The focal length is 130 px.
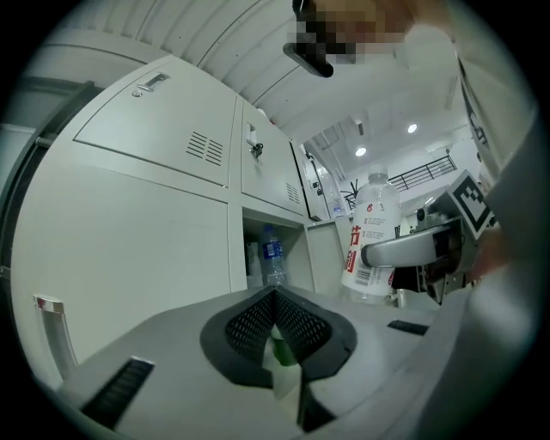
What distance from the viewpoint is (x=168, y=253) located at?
0.402ft

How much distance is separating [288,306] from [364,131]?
18.051 ft

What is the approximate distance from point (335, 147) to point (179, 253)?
5329 mm

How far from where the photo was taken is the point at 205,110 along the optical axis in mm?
225

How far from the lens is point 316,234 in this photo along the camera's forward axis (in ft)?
1.34

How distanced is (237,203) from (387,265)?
23.4cm

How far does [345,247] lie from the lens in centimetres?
35.6

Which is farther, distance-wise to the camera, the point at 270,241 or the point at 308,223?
the point at 308,223

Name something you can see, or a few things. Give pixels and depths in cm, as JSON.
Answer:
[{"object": "blue label", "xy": [273, 255], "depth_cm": 38.3}, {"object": "held bottle", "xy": [371, 237], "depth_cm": 12.6}]

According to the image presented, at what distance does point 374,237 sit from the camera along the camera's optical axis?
0.409ft

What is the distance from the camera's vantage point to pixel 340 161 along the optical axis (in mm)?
4752

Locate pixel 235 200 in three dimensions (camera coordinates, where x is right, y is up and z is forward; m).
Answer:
(-0.072, 0.036, 0.228)

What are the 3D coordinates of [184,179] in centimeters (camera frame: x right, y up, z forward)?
(-13.3, 6.0, 16.2)

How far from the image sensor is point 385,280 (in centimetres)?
11.1

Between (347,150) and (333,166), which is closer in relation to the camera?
(347,150)

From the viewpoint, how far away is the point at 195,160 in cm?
18.3

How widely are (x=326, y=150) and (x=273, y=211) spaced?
500.7cm

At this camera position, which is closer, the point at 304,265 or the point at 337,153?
the point at 304,265
